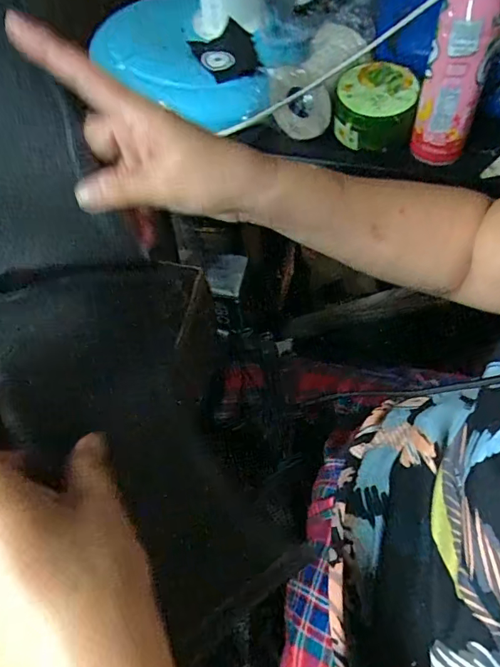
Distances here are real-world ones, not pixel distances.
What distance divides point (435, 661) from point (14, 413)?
0.23m

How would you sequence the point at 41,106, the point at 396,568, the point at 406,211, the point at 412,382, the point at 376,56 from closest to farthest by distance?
the point at 396,568 → the point at 41,106 → the point at 406,211 → the point at 412,382 → the point at 376,56

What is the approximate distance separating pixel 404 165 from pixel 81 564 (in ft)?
1.83

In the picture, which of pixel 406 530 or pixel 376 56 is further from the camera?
pixel 376 56

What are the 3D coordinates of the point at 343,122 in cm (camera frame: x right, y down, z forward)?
(11.3, -24.6, 54.3)

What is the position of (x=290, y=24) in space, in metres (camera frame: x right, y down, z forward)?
(0.059, -0.414, 0.632)

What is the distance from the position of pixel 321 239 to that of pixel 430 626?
0.25 metres

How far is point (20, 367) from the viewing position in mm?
235

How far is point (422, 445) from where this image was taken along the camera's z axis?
289mm

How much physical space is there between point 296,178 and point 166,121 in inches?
3.40

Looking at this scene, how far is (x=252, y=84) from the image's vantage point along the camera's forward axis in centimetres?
57.5

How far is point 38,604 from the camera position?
145 mm

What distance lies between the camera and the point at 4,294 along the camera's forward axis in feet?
0.75

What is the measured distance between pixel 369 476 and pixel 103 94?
290mm

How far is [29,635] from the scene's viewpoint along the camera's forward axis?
144mm

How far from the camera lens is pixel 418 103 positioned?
0.51 m

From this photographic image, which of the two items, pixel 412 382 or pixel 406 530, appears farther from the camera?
pixel 412 382

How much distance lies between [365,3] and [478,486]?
1.932 ft

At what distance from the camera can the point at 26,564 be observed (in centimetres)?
15.0

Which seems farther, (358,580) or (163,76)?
(163,76)

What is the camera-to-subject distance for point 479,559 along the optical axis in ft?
0.69

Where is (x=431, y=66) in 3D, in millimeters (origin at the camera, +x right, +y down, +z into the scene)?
(191, -276, 475)

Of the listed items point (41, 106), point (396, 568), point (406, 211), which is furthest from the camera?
point (406, 211)
